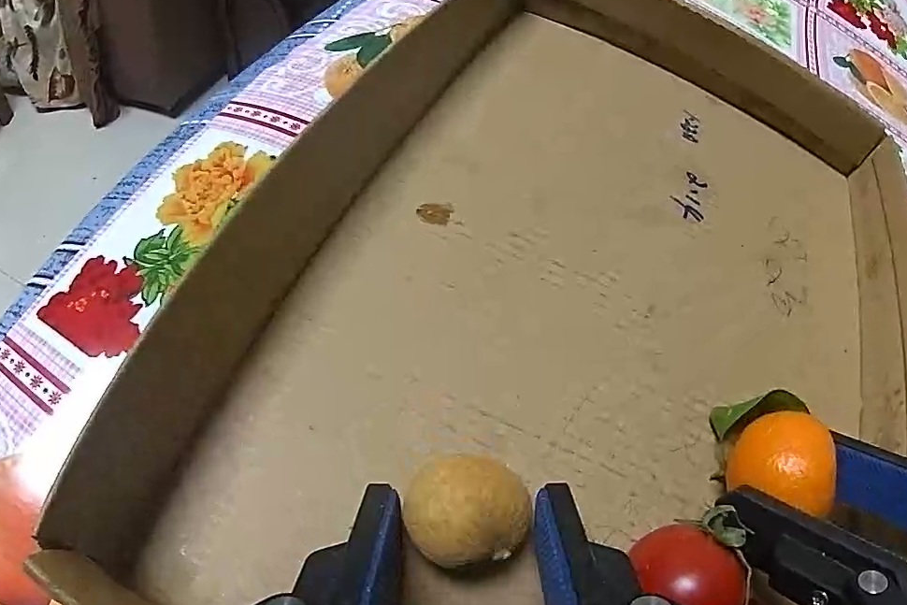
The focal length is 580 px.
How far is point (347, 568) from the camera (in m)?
0.09
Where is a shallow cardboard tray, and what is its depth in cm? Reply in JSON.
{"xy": [588, 263], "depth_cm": 18.1}
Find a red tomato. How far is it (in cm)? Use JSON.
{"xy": [685, 571], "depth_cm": 10.8}
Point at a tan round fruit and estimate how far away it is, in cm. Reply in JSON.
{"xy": [467, 511], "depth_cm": 11.0}
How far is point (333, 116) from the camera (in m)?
0.15
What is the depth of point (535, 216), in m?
0.19
